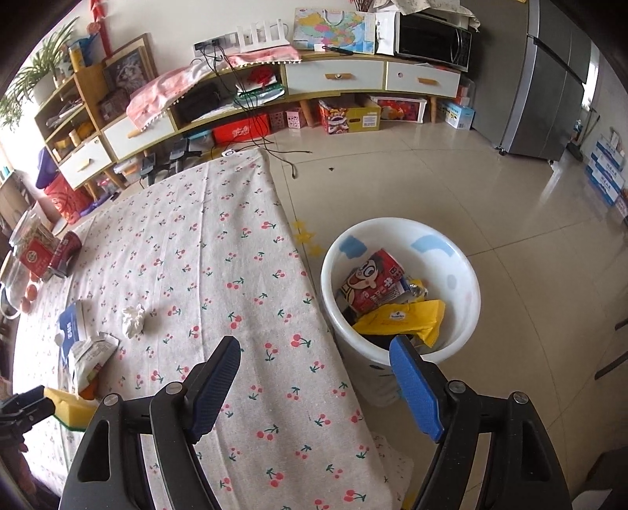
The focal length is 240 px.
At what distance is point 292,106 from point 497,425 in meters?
1.323

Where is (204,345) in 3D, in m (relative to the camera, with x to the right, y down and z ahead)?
(-0.109, 0.067, 0.212)

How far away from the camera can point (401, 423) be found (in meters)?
0.414

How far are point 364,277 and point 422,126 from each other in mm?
1280

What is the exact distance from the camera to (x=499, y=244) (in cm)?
64.5

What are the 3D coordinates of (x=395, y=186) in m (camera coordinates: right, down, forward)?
(0.288, -0.324, 0.798)

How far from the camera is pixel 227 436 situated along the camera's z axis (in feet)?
0.544

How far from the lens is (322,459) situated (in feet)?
0.516

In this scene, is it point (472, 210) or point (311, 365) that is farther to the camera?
point (472, 210)

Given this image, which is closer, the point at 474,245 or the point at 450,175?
the point at 474,245

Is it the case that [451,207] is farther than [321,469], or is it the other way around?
[451,207]

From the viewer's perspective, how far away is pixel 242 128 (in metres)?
0.999

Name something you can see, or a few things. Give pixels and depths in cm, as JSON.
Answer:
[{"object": "white bin", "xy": [400, 297], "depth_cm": 32.9}]

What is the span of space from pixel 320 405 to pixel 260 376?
0.189 feet

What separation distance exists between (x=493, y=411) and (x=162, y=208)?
0.446 metres

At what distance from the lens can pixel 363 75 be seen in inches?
32.79

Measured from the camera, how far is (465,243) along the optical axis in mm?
653

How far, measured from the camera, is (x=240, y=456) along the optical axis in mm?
156
